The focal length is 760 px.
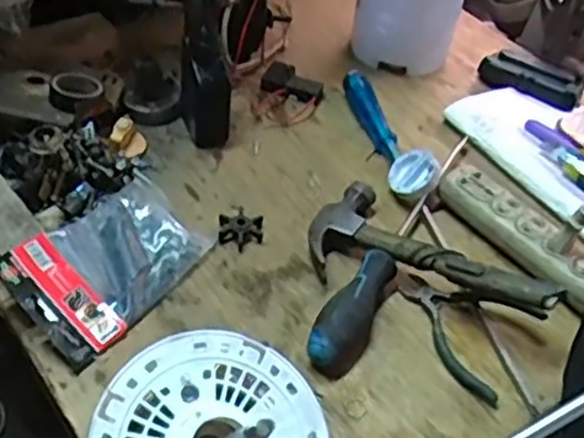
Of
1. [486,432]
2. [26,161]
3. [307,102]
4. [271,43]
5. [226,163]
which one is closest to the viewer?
[486,432]

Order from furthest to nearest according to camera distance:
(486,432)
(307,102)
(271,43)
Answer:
1. (271,43)
2. (307,102)
3. (486,432)

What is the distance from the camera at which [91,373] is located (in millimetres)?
539

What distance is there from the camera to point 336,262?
0.64m

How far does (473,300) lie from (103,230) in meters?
0.30

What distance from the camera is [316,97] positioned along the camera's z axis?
2.587ft

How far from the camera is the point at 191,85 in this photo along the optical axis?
27.73 inches

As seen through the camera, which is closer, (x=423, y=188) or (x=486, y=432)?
(x=486, y=432)

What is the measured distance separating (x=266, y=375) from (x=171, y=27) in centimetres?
54.4

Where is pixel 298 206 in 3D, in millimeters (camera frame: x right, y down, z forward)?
(5, -11, 680)

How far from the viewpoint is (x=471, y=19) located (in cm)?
93.1

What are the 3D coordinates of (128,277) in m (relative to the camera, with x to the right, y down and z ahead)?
(-0.126, 0.045, 0.584)

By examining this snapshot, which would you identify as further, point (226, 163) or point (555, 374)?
point (226, 163)

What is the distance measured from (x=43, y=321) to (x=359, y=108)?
0.38m

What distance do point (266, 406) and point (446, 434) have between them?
0.632ft

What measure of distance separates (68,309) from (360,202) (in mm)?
258

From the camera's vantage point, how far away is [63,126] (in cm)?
64.6

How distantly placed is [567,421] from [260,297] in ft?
1.20

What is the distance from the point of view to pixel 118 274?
58.4cm

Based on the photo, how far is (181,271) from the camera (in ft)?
1.98

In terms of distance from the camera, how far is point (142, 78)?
2.349 feet

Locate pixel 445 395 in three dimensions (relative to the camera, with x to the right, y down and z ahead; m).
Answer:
(0.111, 0.127, 0.555)
